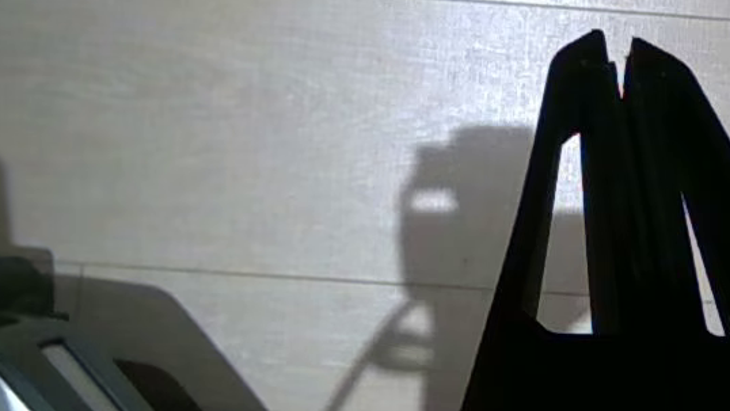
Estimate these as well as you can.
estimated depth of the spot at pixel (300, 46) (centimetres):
62.1
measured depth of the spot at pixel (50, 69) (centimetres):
64.8
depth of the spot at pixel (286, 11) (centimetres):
62.1
